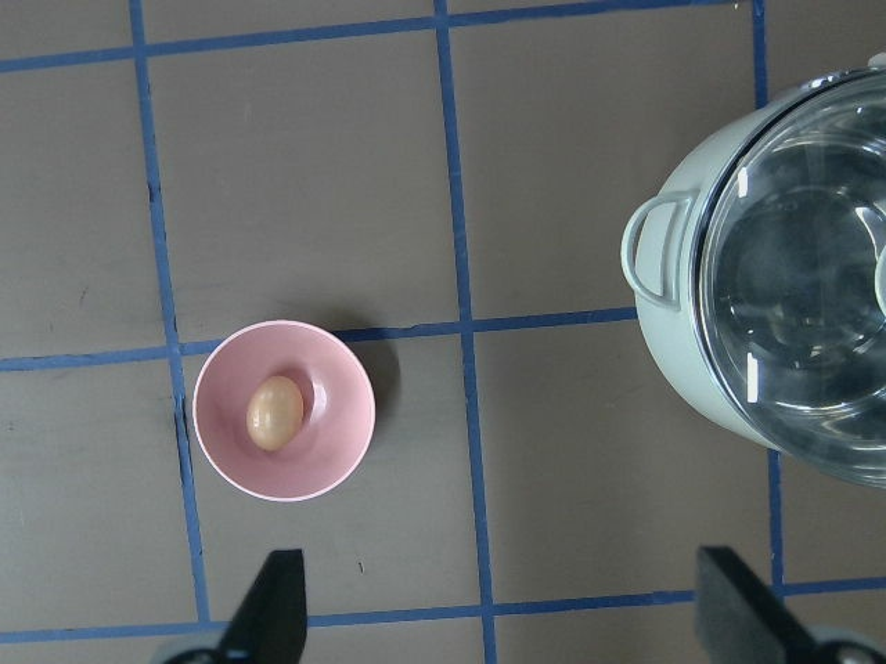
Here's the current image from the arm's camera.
What about the egg, within 60 centimetres of the jaw tips? yes
